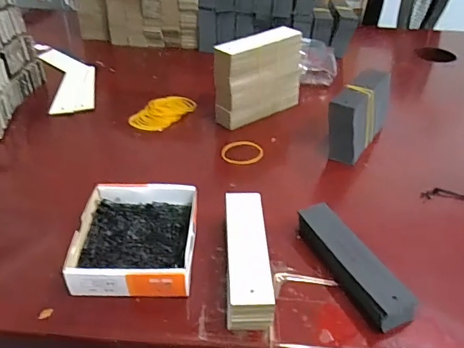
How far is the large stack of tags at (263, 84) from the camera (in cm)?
58.1
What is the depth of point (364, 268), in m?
0.360
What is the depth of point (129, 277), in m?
0.368
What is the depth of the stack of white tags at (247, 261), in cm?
37.1
